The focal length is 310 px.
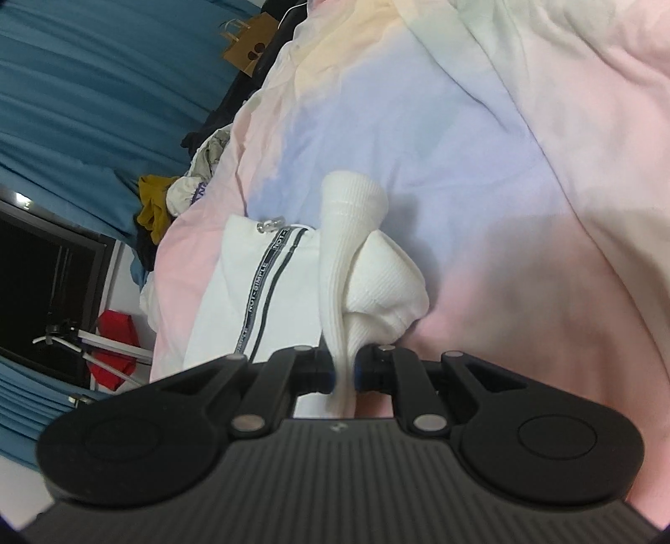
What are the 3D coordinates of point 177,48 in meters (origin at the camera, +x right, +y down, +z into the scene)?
(-0.815, -1.071, 1.122)

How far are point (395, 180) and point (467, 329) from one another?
102mm

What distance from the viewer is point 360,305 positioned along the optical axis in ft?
0.382

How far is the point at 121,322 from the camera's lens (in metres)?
1.244

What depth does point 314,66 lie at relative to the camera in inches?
11.18

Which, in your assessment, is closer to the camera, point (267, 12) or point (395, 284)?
point (395, 284)

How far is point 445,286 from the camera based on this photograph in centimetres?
14.3

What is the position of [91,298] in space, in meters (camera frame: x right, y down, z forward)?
(-1.327, 0.191, 1.252)

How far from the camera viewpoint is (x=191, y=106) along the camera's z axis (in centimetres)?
125.3

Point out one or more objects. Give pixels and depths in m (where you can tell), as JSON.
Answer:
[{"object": "pastel bedsheet", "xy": [461, 138], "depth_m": 0.160}, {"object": "paper bag", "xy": [247, 55], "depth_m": 1.114}, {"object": "striped side tape", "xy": [256, 291]}]

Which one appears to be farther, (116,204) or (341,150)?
(116,204)

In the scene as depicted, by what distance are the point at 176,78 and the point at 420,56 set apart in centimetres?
149.3

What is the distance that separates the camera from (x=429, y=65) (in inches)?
7.60

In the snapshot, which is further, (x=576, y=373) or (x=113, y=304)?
(x=113, y=304)

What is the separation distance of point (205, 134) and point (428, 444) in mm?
1268

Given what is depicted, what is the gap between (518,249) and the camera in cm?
11.9

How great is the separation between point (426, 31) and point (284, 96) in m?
0.213

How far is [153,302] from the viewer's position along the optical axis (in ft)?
3.374
